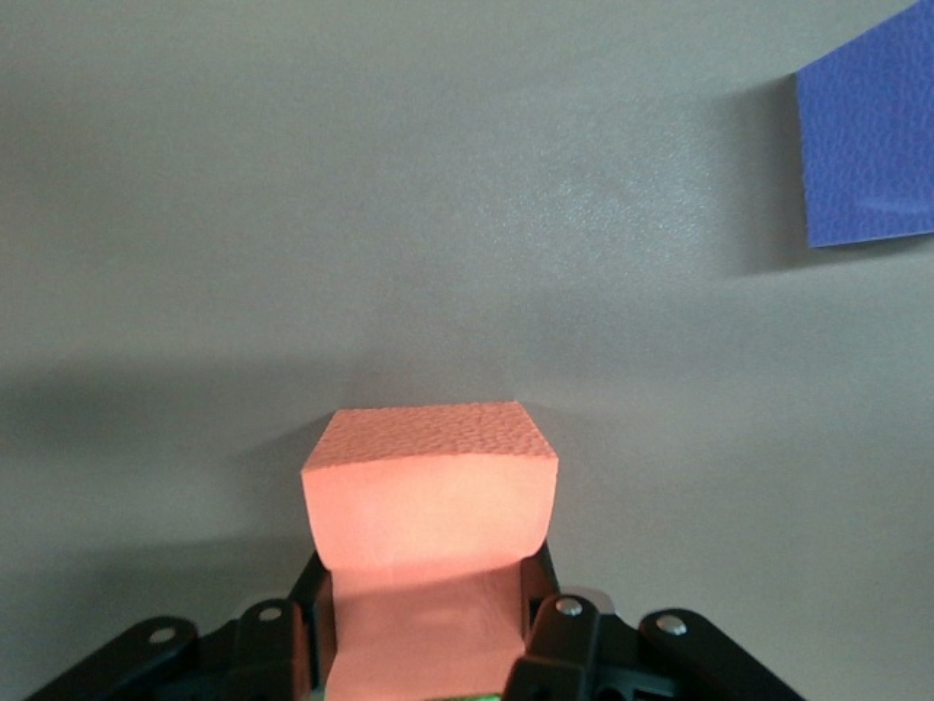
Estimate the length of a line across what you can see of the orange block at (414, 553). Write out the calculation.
Actual size ≈ 5.3 cm
Endpoints: (321, 558), (539, 547)
Apparent size = √((539 - 321)² + (558 - 547)²) = 218 px
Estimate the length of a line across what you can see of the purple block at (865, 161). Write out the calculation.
Actual size ≈ 5.8 cm
Endpoints: (865, 34), (865, 240)
Apparent size = 240 - 34 = 206 px
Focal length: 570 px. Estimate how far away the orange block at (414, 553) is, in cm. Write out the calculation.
Depth = focal length × actual size / apparent size = 570 × 5.3 / 218 = 13.9 cm
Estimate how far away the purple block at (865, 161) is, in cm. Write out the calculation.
Depth = focal length × actual size / apparent size = 570 × 5.8 / 206 = 16.0 cm
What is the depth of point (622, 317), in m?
0.195
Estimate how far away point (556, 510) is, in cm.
19.9
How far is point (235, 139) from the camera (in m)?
0.178
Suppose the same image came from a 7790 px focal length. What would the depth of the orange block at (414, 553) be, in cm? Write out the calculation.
Depth = focal length × actual size / apparent size = 7790 × 5.3 / 218 = 189.4 cm
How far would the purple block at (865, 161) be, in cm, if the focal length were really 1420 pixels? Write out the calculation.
Depth = focal length × actual size / apparent size = 1420 × 5.8 / 206 = 40.0 cm
